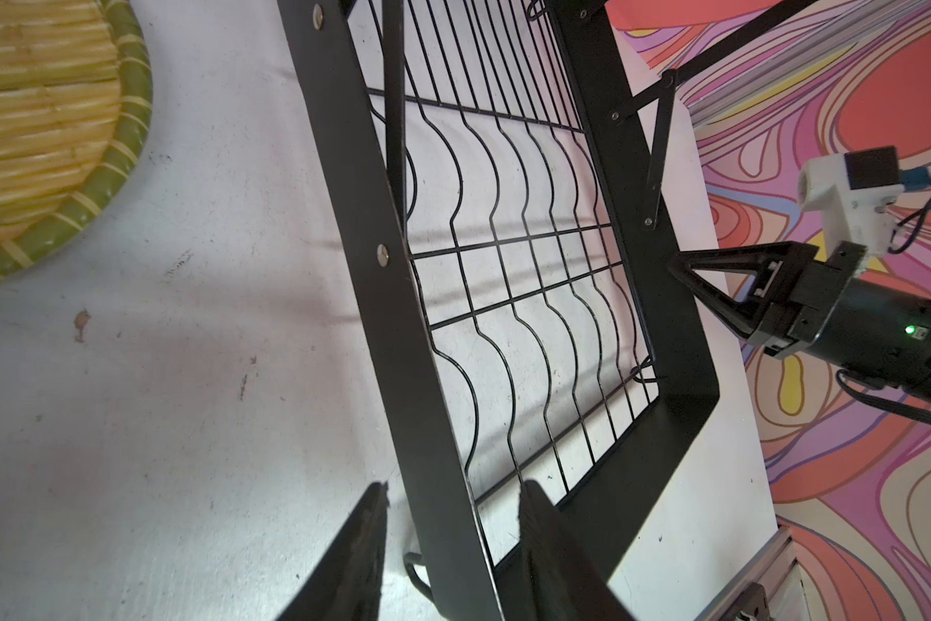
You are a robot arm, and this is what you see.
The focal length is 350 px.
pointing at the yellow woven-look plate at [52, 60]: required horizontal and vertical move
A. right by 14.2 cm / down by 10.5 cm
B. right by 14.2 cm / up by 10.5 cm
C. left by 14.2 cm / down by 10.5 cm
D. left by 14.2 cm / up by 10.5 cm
D
